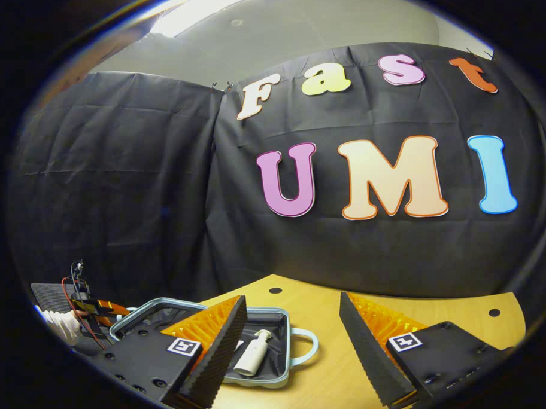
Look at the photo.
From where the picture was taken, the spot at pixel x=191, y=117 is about 105.5 cm away.
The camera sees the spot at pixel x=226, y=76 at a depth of 138.7 cm.
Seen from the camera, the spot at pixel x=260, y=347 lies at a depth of 32.1 cm.
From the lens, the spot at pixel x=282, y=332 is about 40.8 cm away.
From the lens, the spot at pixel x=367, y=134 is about 59.5 cm away.
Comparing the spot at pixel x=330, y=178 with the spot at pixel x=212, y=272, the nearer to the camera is the spot at pixel x=330, y=178.
